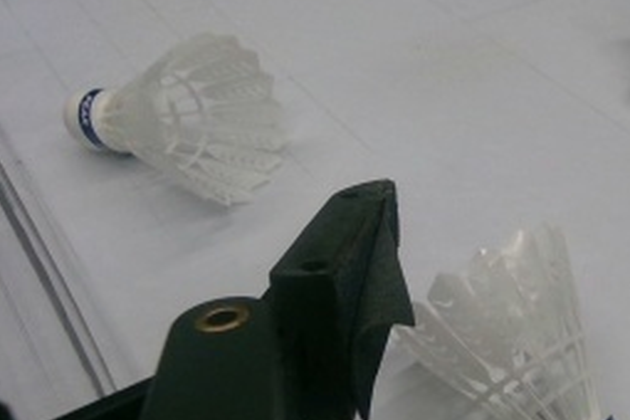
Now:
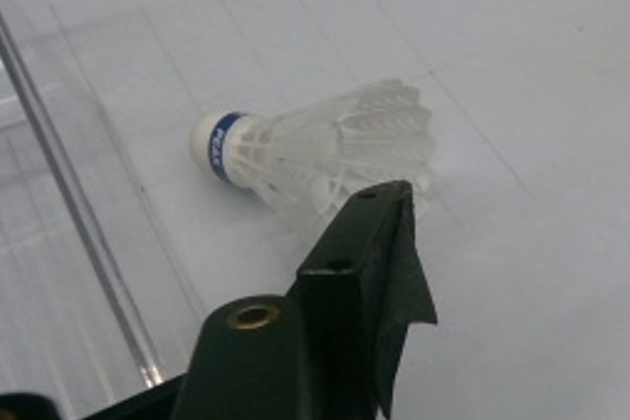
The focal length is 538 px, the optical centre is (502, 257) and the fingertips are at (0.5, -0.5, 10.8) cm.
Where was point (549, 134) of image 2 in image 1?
[390, 111]
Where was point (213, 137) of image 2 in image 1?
[82, 110]
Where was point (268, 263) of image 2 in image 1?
[132, 209]
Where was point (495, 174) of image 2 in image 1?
[341, 137]
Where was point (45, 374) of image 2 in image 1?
out of view
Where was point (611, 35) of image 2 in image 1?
[444, 50]
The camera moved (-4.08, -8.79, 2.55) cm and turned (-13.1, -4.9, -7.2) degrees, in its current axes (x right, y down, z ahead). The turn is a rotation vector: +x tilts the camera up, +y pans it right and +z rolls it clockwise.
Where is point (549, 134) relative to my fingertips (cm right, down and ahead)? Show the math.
In image 1: (390, 111)
Lens distortion: small
Without the rotation = (390, 111) rotated by (13.1, 4.9, 7.2) degrees = (458, -41)
Shift in y = -41 - 134 = -175 px
Pixels from centre = -41 - 257 = -298 px
Depth = (focal length * move down - pixels from centre * move ahead) / shift = (538 * (-8.79) - (-298) * 2.55) / (-175) = (-4729.02 - (-759.9)) / (-175) = -3969.12 / (-175) = 22.7 cm
Right of the camera = (x - centre x) * depth / focal length = (549 - 502) * 22.7 / 538 = 2.0 cm
Down from the camera = (y - centre y) * depth / focal length = (134 - 257) * 22.7 / 538 = -5.2 cm
Offset = (right, down, depth) - fingertips = (2.0, -5.2, 22.7) - (0.5, -0.5, 10.8) = (1.5, -4.7, 11.9) cm
Between the fingers? no
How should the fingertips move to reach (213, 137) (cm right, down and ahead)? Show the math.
In image 1: (82, 110)
Lens distortion: small
Without the rotation = (82, 110) rotated by (13.1, 4.9, 7.2) degrees = (143, -72)
Shift in y = -72 - 137 = -209 px
Pixels from centre = -72 - 257 = -329 px
Depth = (focal length * move down - pixels from centre * move ahead) / shift = (538 * (-8.79) - (-329) * 2.55) / (-209) = (-4729.02 - (-838.95)) / (-209) = -3890.07 / (-209) = 18.6 cm
Right of the camera = (x - centre x) * depth / focal length = (213 - 502) * 18.6 / 538 = -10.0 cm
Down from the camera = (y - centre y) * depth / focal length = (137 - 257) * 18.6 / 538 = -4.1 cm
Offset = (right, down, depth) - fingertips = (-10.0, -4.1, 18.6) - (0.5, -0.5, 10.8) = (-10.5, -3.6, 7.8) cm
Between the fingers? no
